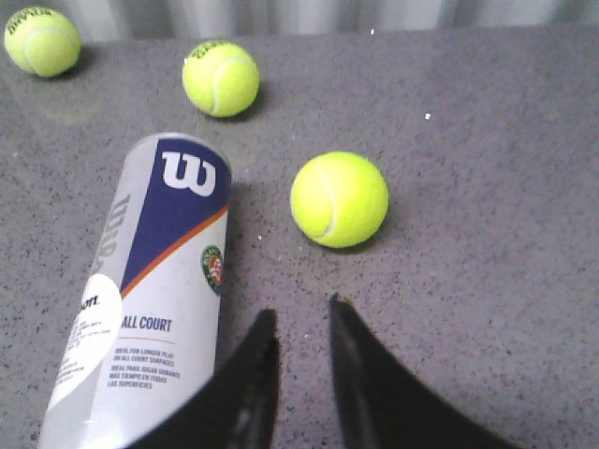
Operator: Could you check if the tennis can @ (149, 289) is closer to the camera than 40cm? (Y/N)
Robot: Y
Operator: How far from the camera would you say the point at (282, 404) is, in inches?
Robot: About 9.8in.
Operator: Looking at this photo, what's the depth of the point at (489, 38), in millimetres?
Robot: It's roughly 492mm from the lens.
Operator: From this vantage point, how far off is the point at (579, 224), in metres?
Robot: Estimated at 0.327m.
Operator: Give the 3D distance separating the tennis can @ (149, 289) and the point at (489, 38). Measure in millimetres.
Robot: Around 444mm, point to point.
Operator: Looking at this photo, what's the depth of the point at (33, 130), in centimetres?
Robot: Close to 41.2cm.
